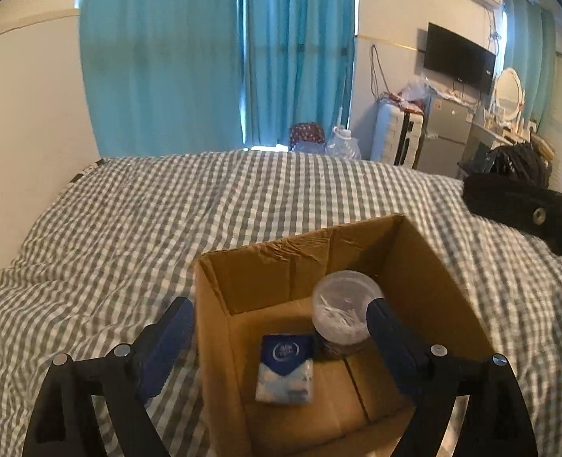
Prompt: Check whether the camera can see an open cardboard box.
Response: yep

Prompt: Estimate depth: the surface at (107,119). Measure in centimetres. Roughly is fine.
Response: 61

